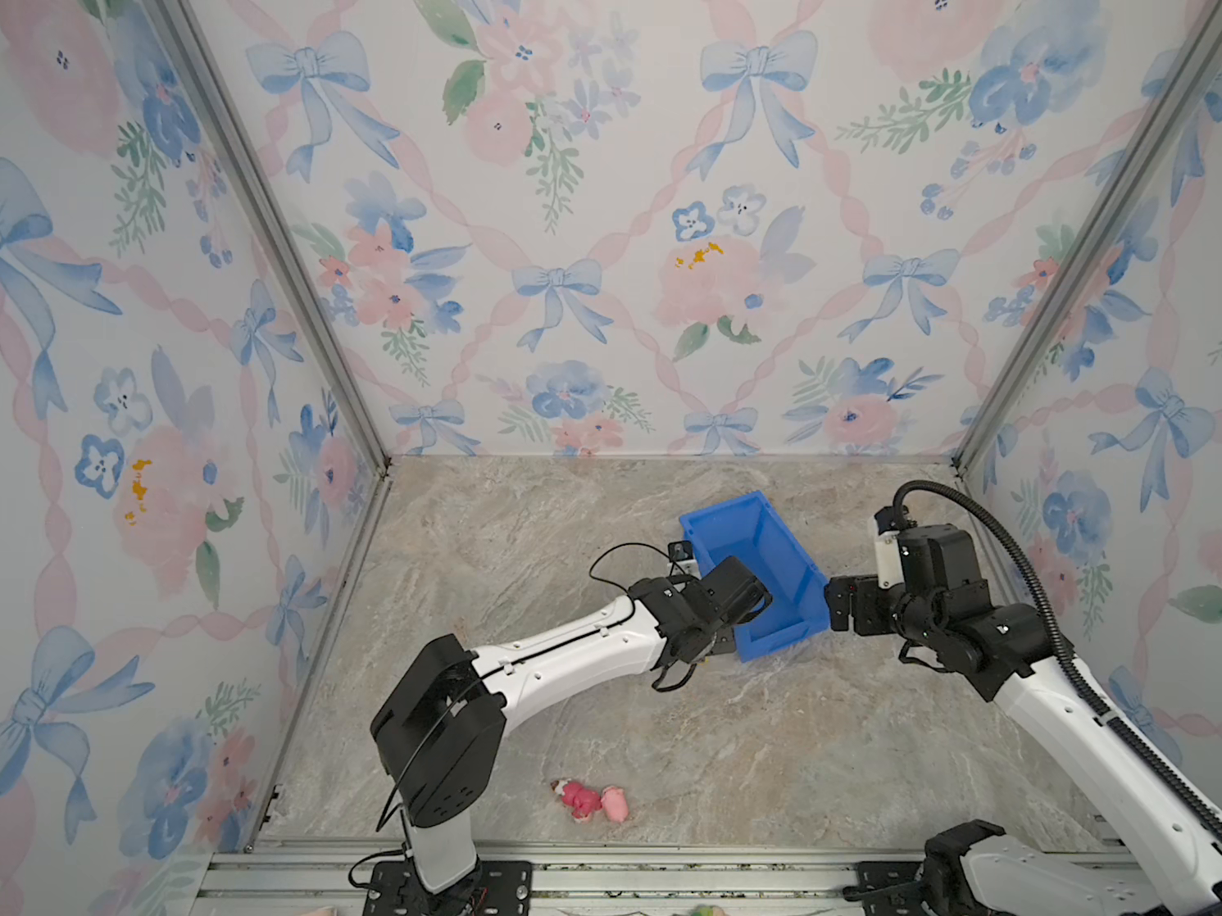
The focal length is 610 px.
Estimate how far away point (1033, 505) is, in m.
1.058
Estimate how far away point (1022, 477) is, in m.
1.081
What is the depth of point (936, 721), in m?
0.897
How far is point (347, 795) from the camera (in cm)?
83.1
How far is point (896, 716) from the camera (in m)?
0.900
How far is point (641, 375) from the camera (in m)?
1.115
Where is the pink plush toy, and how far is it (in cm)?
(582, 802), 79.3 cm
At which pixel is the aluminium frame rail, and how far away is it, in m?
(798, 901), 0.769 m
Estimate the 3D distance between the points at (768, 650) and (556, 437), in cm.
59.0
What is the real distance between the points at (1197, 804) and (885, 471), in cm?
84.7
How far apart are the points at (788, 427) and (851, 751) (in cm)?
61.5
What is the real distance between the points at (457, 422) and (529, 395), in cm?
16.2
